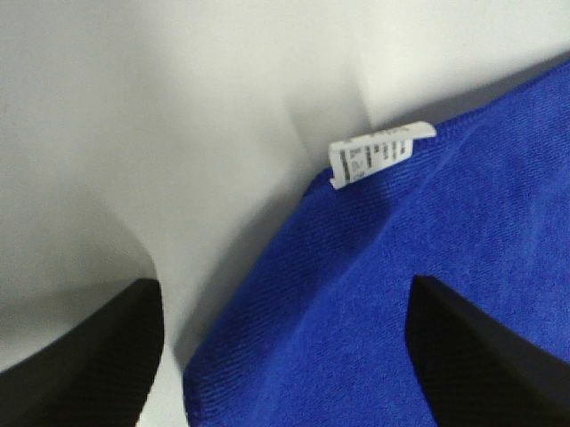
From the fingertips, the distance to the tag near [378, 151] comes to 51 mm.
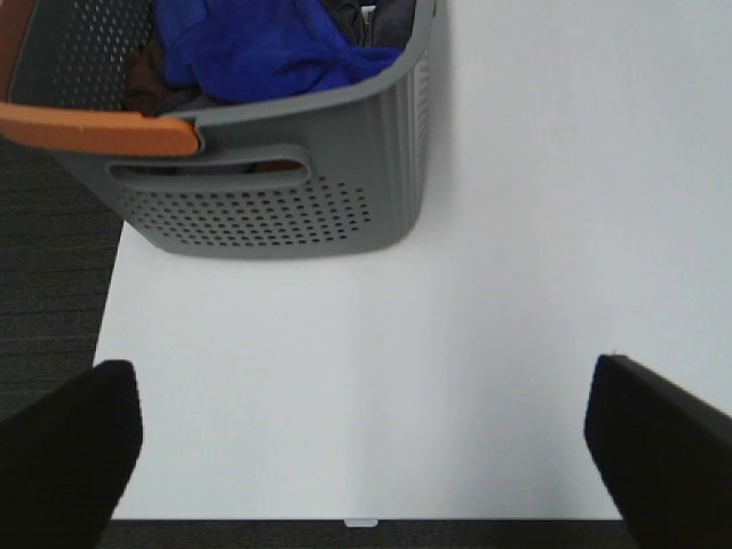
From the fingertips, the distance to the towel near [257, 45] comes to 401 mm.
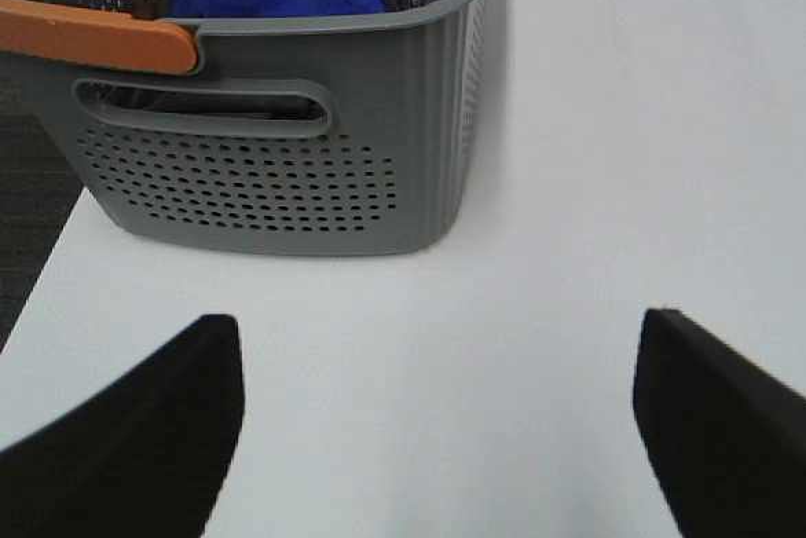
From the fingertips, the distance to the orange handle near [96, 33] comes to 233 mm.
